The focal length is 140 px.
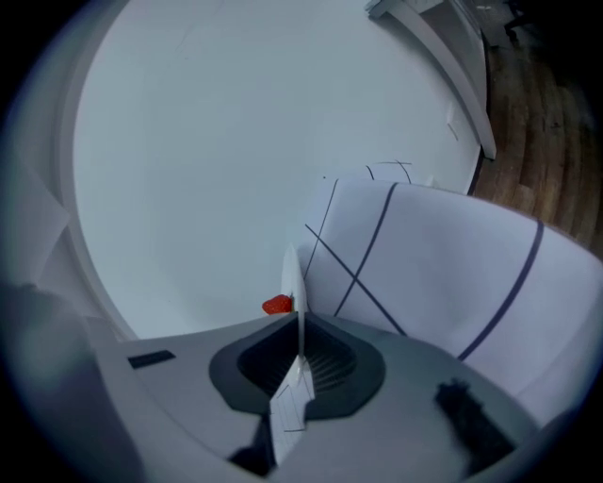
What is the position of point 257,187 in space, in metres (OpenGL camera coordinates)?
(-0.070, 0.084, -0.212)

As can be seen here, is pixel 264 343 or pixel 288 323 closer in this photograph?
pixel 264 343

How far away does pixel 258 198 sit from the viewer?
220 millimetres

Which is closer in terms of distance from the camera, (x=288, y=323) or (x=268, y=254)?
(x=288, y=323)

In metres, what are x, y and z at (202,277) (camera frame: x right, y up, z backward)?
(-0.209, -0.079, -0.258)

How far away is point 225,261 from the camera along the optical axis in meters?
0.25

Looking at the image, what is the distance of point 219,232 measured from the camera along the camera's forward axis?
0.23 m

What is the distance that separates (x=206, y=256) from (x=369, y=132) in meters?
0.36

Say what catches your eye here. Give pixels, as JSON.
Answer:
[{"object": "strawberry", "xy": [277, 305]}, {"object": "plate", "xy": [294, 283]}]

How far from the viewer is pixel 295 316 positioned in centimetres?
9.4

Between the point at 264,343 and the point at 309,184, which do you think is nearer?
the point at 264,343

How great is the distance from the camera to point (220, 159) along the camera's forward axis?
0.587 feet

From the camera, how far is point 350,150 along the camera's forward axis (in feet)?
0.64

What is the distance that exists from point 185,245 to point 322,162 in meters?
0.29

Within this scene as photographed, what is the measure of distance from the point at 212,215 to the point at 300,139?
187 mm

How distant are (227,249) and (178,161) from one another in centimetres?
16.8

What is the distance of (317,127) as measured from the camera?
0.606 ft

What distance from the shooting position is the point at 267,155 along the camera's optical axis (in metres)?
0.19
